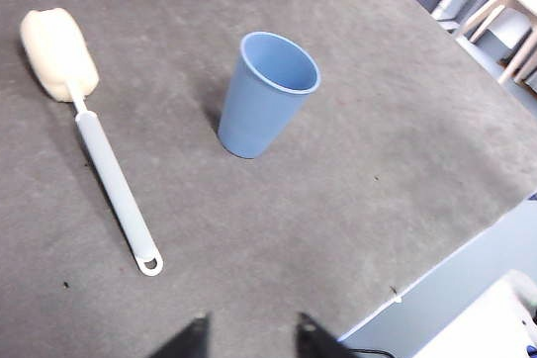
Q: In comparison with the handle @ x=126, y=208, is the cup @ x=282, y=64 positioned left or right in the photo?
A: Right.
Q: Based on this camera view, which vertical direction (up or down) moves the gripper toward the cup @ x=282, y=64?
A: Up.
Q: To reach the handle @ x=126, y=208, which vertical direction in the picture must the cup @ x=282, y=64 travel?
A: Down.
